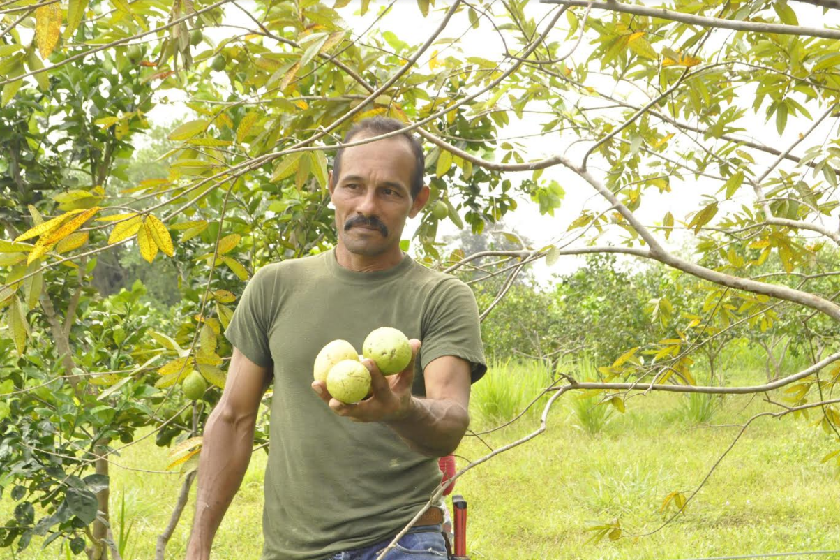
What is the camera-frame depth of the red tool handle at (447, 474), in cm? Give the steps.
Opposite edges: (443, 456), (449, 494)
Actual span across the view ≈ 11.4 cm
Span in pixels = √((449 − 443)² + (494 − 456)²) = 38 px
Focal length ≈ 850 px
Distance = focal length × actual span / span in pixels = 850 × 11.4 / 38 = 255.0 cm
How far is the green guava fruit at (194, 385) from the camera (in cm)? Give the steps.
Opposite edges: (195, 370), (195, 401)
Actual span across the view ≈ 8.3 cm
Span in pixels = 401 − 370 = 31 px
Distance = focal length × actual span / span in pixels = 850 × 8.3 / 31 = 227.6 cm
